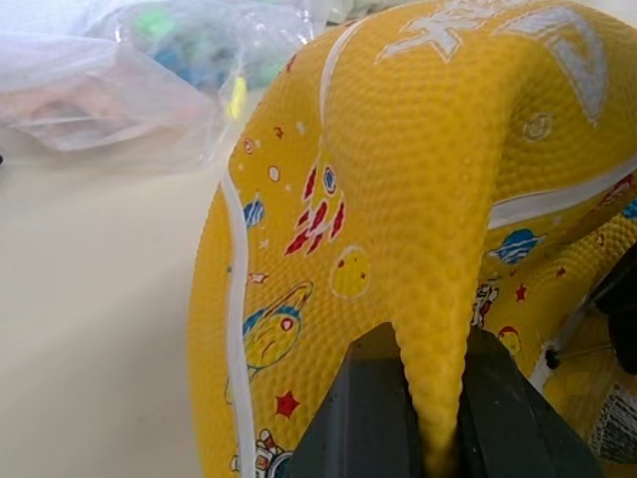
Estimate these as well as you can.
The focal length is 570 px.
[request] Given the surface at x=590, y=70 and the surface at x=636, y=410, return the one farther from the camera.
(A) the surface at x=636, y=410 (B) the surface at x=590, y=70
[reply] A
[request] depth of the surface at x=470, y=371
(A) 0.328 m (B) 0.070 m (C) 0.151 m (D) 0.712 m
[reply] B
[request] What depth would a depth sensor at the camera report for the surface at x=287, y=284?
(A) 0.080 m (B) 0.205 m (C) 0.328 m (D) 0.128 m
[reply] D
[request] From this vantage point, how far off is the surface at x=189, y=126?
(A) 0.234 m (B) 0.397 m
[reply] B
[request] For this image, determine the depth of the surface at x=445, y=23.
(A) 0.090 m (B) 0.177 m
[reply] A
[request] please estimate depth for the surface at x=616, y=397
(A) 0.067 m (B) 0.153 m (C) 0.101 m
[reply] B
